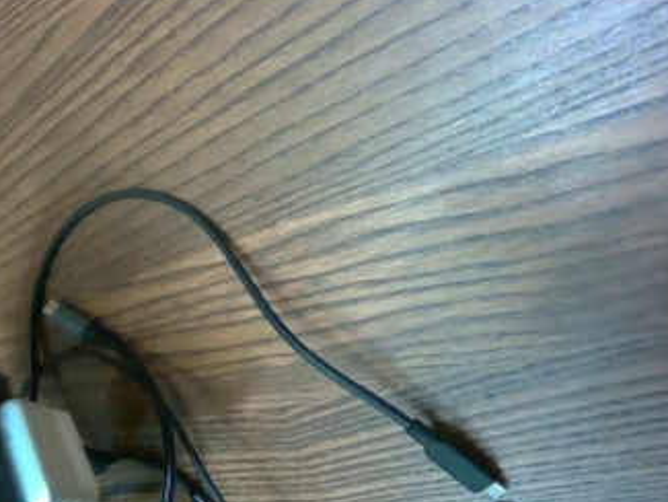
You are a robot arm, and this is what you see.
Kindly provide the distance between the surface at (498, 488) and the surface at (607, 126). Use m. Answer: 0.129 meters.
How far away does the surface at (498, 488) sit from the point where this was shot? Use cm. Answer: 25.0 centimeters.
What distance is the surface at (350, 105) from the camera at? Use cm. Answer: 24.7 centimeters.
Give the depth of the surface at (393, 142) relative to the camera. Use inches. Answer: 9.6 inches.
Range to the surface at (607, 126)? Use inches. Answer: 8.6 inches.
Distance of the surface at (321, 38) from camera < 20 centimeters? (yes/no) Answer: No.
